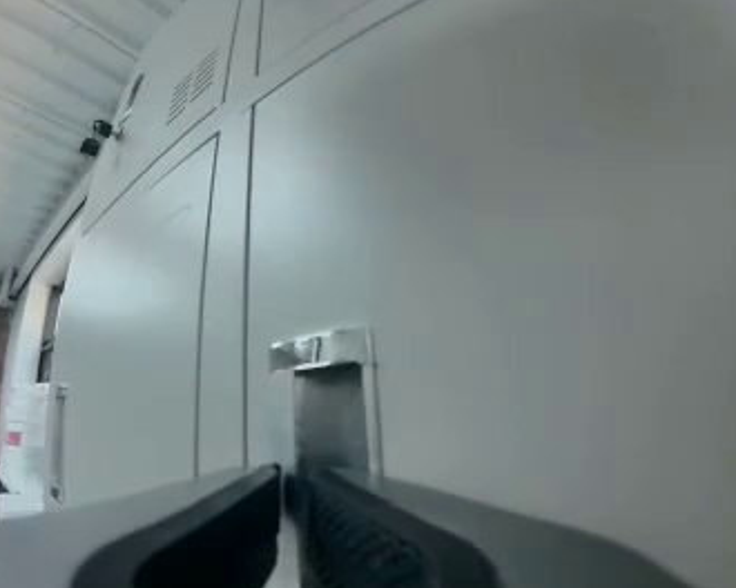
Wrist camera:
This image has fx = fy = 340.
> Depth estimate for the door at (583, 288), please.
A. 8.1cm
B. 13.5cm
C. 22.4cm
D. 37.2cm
A.
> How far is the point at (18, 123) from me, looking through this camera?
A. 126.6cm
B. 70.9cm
A.
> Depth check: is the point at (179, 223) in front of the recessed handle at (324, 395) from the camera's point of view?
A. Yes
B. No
B.
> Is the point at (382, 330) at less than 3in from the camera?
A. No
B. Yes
A.
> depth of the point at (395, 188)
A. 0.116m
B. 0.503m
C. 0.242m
A.
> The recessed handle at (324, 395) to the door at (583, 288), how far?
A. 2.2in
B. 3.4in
B.
